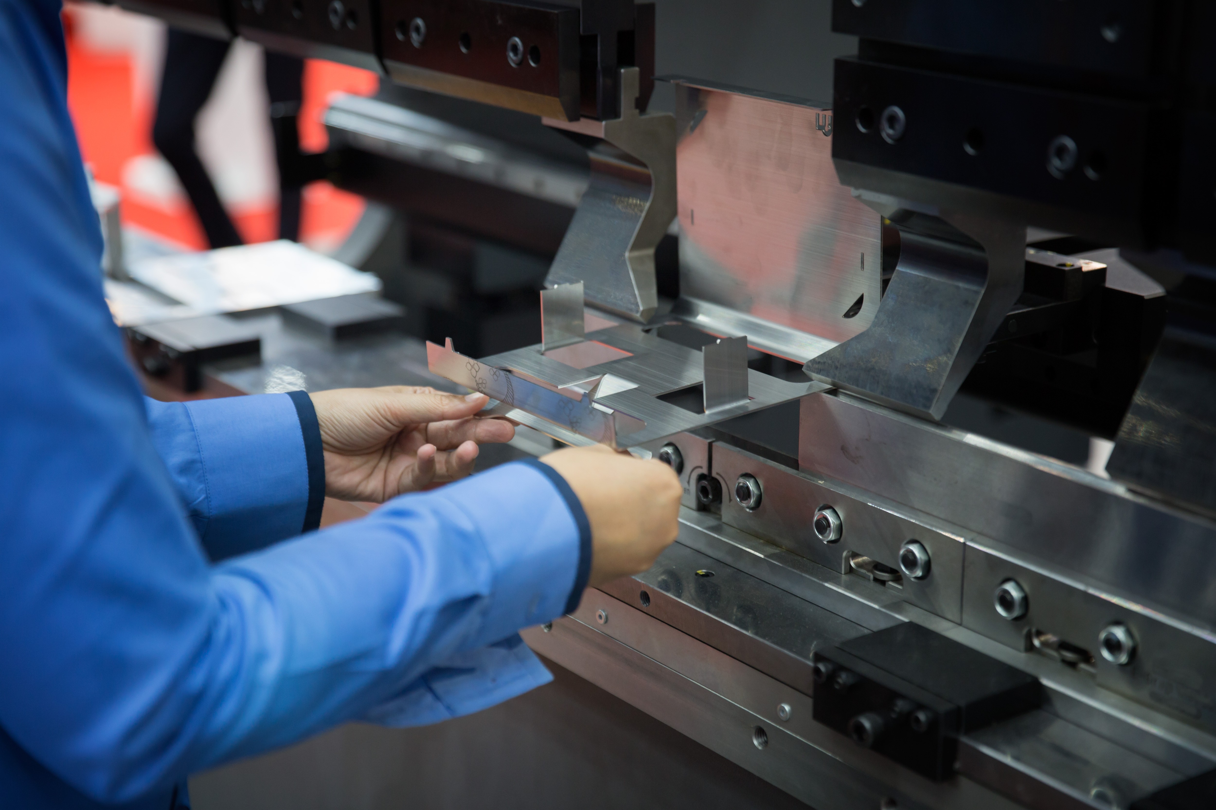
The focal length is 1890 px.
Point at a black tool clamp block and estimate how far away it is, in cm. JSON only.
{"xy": [916, 695], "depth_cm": 123.5}
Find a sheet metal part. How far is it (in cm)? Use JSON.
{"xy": [614, 386], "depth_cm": 147.0}
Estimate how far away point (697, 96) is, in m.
1.609
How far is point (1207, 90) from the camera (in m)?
1.136
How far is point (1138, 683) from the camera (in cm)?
124.7
